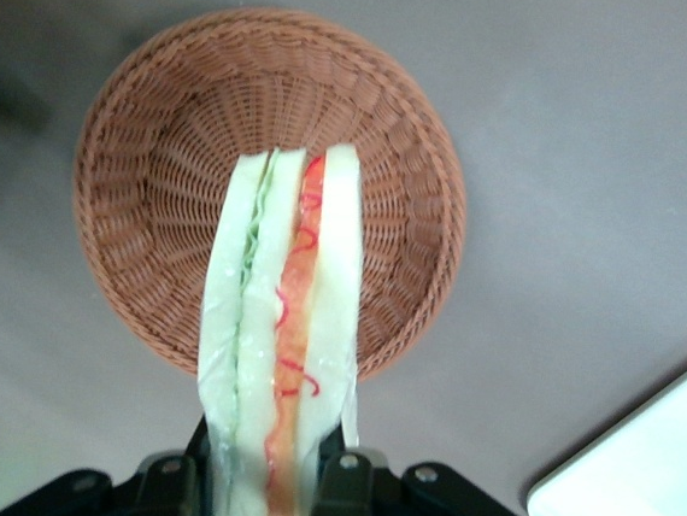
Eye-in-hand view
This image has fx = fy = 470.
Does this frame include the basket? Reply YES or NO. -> YES
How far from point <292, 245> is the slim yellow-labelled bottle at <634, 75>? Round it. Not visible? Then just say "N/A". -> N/A
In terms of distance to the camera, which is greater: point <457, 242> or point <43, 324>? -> Point <43, 324>
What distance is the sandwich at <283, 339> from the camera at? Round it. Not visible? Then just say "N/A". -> 13 centimetres
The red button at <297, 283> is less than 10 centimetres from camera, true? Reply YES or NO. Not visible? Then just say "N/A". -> N/A
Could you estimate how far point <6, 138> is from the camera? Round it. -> 39 centimetres
